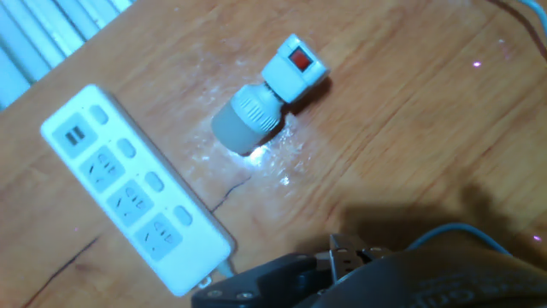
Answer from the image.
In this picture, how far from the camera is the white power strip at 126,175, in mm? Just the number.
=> 371
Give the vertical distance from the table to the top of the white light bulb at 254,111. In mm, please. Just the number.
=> 58
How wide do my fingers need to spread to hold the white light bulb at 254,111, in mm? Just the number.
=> 47
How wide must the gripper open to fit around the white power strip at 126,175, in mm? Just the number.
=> 73
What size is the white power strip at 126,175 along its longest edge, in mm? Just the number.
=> 214
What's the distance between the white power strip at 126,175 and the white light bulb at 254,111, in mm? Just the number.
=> 139
